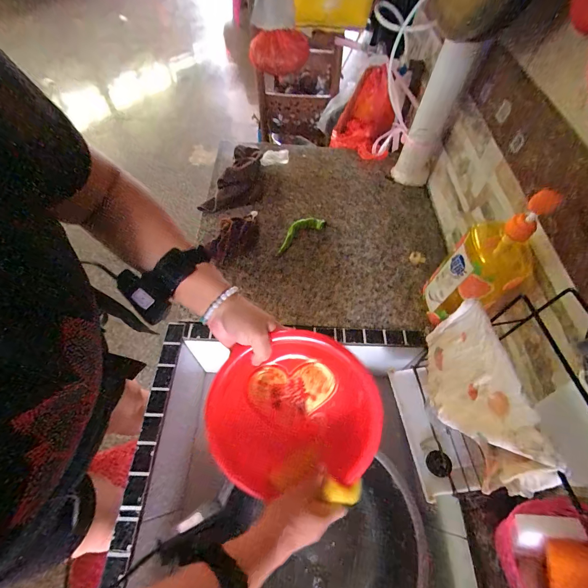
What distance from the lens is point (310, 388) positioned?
0.47 meters

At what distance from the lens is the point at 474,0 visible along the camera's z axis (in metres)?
0.49

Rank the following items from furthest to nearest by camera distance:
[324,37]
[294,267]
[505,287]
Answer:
[324,37], [294,267], [505,287]

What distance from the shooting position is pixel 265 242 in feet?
2.31

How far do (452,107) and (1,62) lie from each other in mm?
730

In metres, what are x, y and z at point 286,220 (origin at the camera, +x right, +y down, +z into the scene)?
(-0.019, -0.179, 0.732)

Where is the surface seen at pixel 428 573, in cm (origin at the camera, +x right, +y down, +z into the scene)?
(21.1, 43.9, 47.2)

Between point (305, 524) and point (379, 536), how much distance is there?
0.686ft

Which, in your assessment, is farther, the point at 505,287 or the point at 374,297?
the point at 374,297

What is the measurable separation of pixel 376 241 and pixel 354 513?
545 mm

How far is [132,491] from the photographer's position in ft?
1.48

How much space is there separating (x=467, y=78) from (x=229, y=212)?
21.99 inches

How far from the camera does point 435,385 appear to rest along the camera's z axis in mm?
404

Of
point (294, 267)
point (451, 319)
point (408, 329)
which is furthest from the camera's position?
point (294, 267)

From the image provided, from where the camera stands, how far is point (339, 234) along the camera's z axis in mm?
724

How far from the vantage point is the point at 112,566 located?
407mm

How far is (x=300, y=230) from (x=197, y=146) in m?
1.89

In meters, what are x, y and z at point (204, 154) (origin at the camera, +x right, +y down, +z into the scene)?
(-0.613, -0.956, 2.065)

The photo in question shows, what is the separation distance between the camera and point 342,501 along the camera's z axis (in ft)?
1.29

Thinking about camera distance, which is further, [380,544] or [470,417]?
[380,544]

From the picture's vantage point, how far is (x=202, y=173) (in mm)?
1940

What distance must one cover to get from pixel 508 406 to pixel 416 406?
0.765 ft

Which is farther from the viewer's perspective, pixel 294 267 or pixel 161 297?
pixel 294 267
